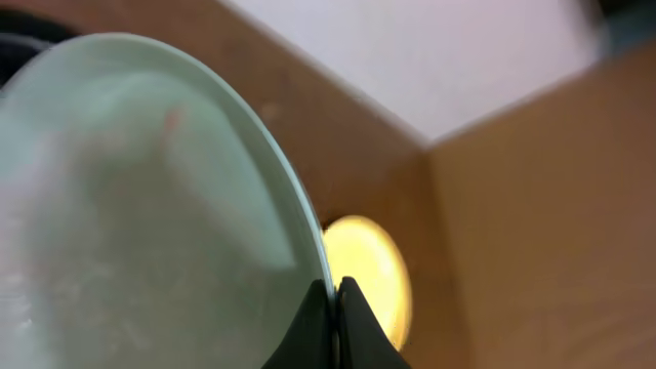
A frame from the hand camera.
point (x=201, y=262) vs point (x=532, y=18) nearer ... point (x=201, y=262)
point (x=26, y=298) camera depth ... 134 millimeters
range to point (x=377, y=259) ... 508 millimeters
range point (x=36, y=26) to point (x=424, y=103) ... 629 millimeters
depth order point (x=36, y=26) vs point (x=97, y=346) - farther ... point (x=36, y=26)
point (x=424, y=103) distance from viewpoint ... 710 millimeters
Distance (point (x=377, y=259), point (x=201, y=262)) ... 419 millimeters
